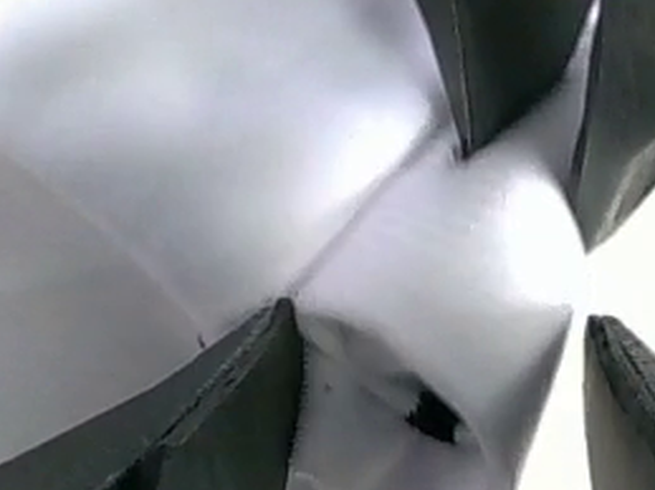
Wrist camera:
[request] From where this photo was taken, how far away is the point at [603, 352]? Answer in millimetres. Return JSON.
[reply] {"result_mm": 124}
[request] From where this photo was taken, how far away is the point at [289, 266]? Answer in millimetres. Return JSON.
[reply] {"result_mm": 163}
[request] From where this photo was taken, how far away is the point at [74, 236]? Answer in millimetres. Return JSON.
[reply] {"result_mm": 145}
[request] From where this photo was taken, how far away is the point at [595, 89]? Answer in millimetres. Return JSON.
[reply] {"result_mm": 115}
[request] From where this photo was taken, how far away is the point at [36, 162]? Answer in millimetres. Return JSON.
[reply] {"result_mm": 144}
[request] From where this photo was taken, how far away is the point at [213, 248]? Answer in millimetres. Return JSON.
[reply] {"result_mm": 156}
